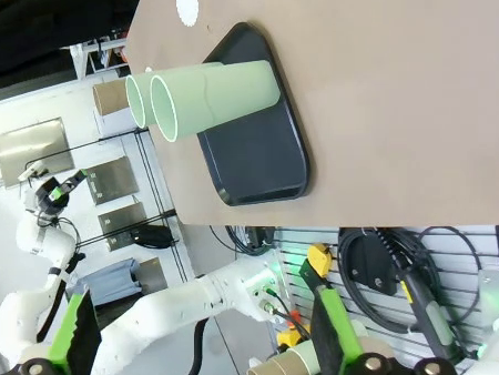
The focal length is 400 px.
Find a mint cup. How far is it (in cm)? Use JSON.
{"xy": [192, 100], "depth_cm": 46.9}
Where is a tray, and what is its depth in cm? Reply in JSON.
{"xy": [256, 158], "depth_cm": 64.9}
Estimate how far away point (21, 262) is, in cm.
379.0
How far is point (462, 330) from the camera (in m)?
0.489
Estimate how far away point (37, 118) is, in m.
4.030
